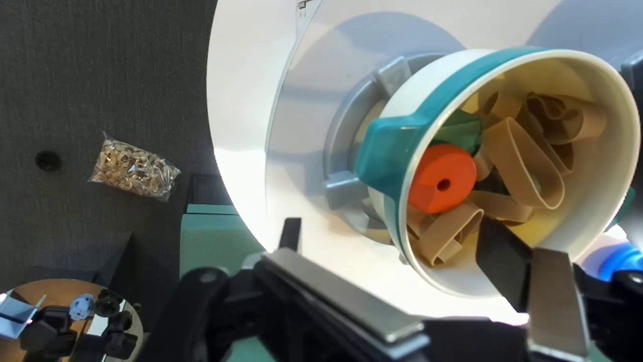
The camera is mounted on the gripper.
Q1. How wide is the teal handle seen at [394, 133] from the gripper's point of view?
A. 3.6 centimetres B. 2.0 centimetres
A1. B

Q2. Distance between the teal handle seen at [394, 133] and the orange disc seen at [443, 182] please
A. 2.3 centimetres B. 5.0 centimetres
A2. B

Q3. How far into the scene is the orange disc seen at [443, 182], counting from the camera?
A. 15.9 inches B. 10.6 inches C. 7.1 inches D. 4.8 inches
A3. C

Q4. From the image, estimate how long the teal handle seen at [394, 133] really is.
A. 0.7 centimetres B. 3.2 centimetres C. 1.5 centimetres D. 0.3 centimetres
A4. B

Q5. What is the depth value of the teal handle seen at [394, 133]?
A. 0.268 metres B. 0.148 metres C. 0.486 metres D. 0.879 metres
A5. B

